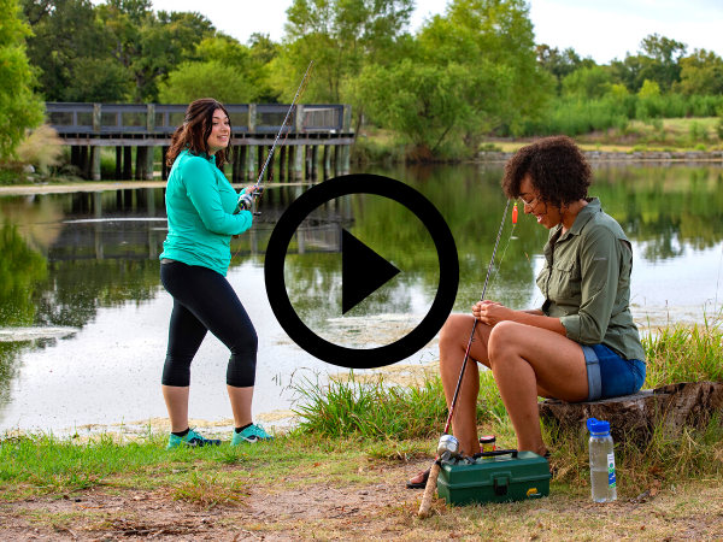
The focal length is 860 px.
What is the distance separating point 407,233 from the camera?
15.7 metres

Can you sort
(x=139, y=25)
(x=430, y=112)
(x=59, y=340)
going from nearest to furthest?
(x=59, y=340)
(x=430, y=112)
(x=139, y=25)

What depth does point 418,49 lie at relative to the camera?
59.7 metres

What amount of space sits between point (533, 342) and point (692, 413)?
0.85 meters

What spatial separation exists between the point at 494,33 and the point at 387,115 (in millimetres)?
23425

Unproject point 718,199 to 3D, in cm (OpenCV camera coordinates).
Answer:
(941, -189, 2253)

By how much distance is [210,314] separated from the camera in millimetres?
3992

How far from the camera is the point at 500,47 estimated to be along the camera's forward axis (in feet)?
236

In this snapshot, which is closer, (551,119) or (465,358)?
(465,358)

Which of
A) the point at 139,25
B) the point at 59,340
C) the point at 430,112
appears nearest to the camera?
the point at 59,340

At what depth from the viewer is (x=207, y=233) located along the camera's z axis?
13.1 feet

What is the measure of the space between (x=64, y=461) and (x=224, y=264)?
114cm

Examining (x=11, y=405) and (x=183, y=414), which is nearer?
(x=183, y=414)

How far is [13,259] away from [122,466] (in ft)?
29.3

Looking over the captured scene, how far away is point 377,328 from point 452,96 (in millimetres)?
47436

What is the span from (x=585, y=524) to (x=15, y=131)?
84.2ft

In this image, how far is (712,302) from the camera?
8875mm

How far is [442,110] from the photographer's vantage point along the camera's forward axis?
53.6 metres

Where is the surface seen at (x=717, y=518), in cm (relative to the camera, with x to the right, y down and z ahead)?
(118, 82, 284)

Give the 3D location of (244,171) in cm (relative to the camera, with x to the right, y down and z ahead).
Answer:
(-461, -390, 3359)

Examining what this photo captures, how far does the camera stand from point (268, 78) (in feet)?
221

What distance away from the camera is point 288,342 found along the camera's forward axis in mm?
7316
